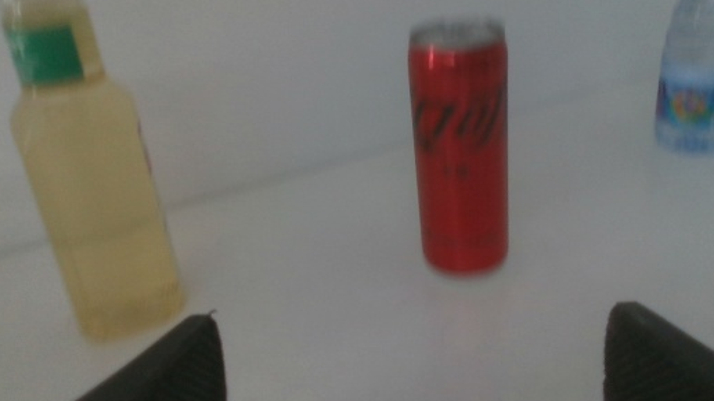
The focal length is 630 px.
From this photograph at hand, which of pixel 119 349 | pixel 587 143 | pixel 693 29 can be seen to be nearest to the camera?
pixel 119 349

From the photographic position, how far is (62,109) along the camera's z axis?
1.040 feet

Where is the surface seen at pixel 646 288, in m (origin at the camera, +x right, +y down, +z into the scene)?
(0.176, 0.054, 0.375)

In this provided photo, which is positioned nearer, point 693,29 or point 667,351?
point 667,351

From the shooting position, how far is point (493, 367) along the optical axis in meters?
0.332

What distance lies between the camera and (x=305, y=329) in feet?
1.241

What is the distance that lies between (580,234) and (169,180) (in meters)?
0.333

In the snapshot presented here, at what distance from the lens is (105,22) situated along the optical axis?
467 mm

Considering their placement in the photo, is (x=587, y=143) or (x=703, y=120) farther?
(x=587, y=143)

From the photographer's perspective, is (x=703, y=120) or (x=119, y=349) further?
(x=703, y=120)

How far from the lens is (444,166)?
1.168 feet

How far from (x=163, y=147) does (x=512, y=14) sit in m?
0.348

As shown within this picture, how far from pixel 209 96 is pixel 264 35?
0.067m

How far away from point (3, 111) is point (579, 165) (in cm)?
45.1

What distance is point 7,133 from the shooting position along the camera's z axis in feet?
1.550

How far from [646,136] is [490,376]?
0.352m

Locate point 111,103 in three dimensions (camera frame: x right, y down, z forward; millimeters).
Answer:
(-124, -50, 326)

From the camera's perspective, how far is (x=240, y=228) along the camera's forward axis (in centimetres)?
50.9

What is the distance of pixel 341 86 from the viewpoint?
564 millimetres

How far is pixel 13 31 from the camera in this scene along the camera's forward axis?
30.4 centimetres

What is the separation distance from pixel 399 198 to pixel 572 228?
0.475 feet

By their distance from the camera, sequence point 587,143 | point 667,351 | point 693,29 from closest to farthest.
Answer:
point 667,351 → point 693,29 → point 587,143

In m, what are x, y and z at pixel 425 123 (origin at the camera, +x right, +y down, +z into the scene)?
(0.039, -0.043, 0.352)
